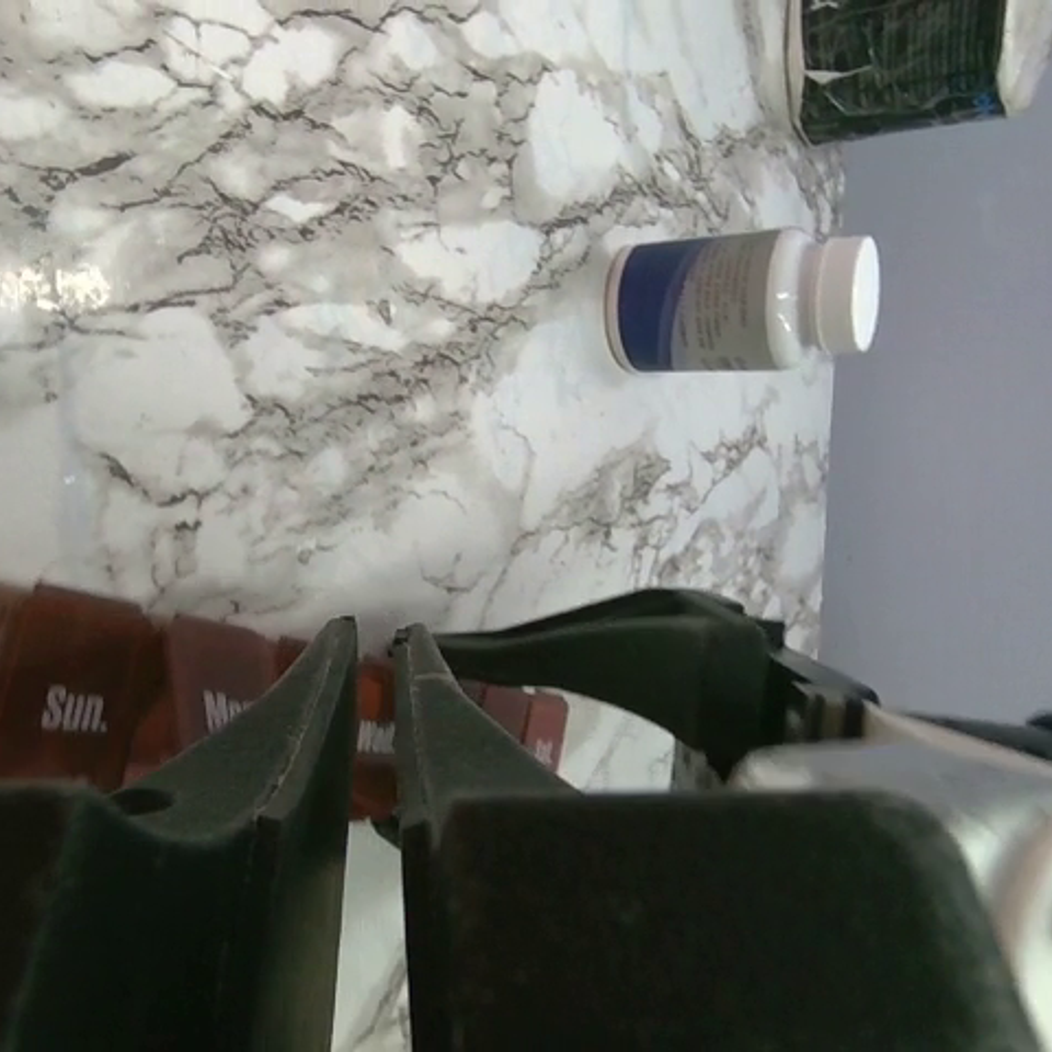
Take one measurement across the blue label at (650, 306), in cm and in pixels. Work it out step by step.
Actual span ≈ 4.7 cm
Edge pixels: (631, 367), (670, 244)
Span in pixels = √((670 − 631)² + (367 − 244)²) = 129 px
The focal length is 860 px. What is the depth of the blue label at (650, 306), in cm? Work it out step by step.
Depth = focal length × actual span / span in pixels = 860 × 4.7 / 129 = 31.3 cm
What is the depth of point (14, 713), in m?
0.138
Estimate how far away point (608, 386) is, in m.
0.339
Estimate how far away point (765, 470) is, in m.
0.509
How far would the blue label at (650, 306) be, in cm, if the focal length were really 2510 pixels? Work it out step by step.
Depth = focal length × actual span / span in pixels = 2510 × 4.7 / 129 = 91.4 cm
